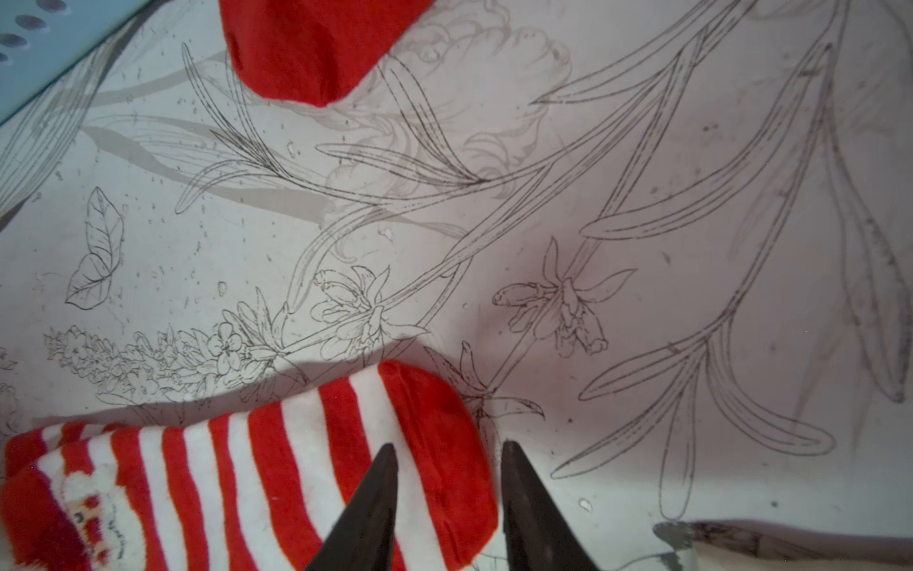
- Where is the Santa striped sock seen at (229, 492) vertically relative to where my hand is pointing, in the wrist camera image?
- Down by 58 millimetres.
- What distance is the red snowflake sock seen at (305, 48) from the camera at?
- About 122 millimetres.
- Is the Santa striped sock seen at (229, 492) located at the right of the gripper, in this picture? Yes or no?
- No.
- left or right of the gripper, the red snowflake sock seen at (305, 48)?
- Left.
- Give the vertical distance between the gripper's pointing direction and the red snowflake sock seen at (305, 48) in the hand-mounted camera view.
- Up by 107 millimetres.
